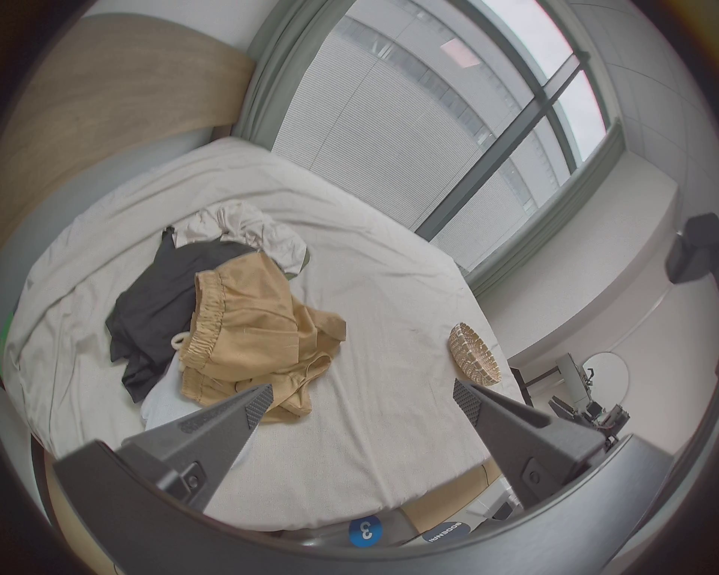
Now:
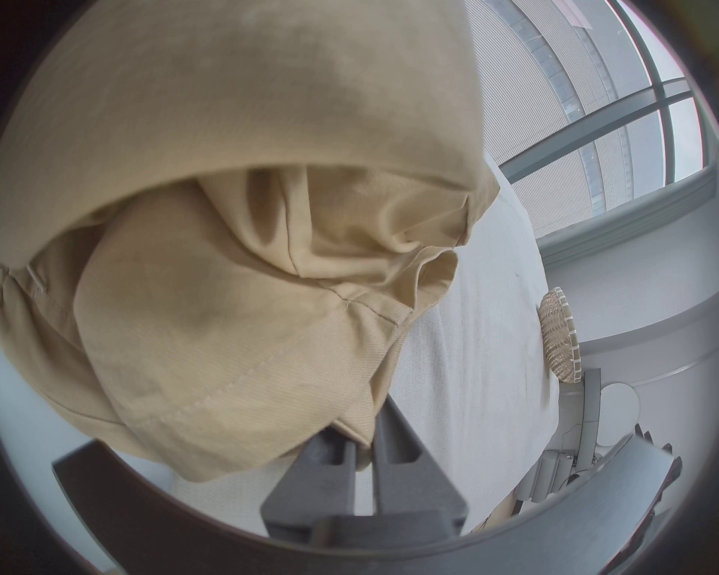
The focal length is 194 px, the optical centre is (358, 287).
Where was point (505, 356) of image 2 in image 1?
[399, 383]
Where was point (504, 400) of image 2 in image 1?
[404, 407]
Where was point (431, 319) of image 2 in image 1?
[332, 375]
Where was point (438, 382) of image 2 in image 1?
[340, 398]
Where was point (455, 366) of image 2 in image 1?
[351, 391]
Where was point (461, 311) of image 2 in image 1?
[352, 368]
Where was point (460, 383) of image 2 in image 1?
[356, 398]
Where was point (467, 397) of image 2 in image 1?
[364, 405]
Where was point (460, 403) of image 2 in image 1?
[359, 407]
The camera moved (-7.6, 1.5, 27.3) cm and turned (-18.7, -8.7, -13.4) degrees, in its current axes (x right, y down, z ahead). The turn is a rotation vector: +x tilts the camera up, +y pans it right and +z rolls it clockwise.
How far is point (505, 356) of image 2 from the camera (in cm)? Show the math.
Match in image 1: (399, 383)
Lens distortion: too large to triangulate
Depth by eye ≈ 22.7 cm
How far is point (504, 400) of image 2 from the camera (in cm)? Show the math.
Match in image 1: (404, 407)
Lens distortion: too large to triangulate
Depth by eye ≈ 20.5 cm
